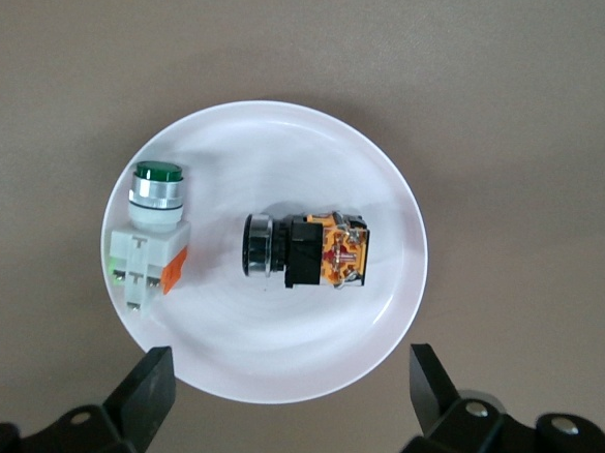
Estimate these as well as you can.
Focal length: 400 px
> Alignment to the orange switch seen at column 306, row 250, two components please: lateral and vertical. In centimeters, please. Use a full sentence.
To aim the arm at the orange switch seen at column 306, row 250, jog it 0.5 cm to the right and 3.0 cm up.
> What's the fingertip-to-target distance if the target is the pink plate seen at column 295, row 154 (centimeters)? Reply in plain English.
Distance from the fingertips to the pink plate seen at column 295, row 154: 11.1 cm.
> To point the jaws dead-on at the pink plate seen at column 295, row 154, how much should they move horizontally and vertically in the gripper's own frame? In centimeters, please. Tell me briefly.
Shift 0.1 cm to the left and 8.1 cm up.
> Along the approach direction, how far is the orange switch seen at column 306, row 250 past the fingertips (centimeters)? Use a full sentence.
Along where the gripper points, the separation between its tips and the orange switch seen at column 306, row 250 is 5.6 cm.
